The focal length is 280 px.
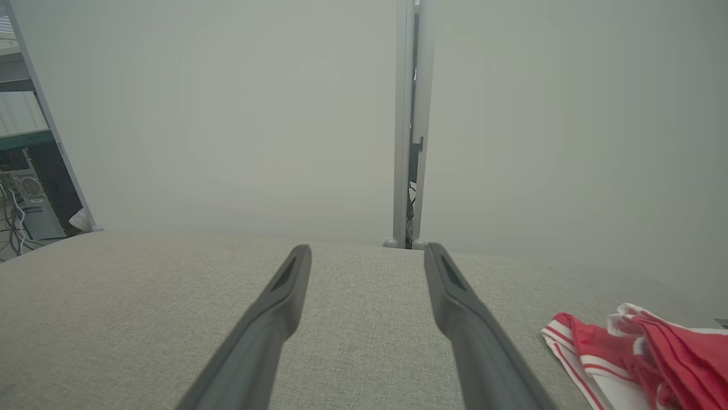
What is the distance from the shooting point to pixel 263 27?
617 mm

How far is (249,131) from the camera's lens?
71.0 cm

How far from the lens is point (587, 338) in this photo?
23.2 cm

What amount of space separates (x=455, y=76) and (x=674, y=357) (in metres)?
0.593

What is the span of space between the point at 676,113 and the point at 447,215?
1.655 ft

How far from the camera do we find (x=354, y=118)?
2.168 ft

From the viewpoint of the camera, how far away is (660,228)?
621mm

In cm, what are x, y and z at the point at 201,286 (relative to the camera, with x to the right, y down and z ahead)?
(-22.3, 8.0, 38.0)

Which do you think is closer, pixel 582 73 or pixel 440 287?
pixel 440 287

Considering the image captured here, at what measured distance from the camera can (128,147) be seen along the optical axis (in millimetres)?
774

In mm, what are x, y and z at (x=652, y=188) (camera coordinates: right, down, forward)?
(638, -88, 596)

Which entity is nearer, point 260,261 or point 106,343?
point 106,343

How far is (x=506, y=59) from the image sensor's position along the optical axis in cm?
56.9

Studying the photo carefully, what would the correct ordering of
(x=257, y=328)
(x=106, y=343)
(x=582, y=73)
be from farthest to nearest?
(x=582, y=73) > (x=106, y=343) > (x=257, y=328)

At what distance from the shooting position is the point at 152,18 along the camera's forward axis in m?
0.635

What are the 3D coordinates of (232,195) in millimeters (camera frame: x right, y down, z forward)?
(-370, -90, 781)

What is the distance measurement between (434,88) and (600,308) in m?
0.521

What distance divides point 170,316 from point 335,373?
220 mm

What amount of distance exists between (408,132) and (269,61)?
364mm

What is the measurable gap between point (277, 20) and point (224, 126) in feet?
0.925

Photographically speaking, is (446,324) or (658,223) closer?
(446,324)

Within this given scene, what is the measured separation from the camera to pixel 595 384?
0.208 m

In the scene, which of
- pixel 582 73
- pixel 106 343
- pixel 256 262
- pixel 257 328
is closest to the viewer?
pixel 257 328
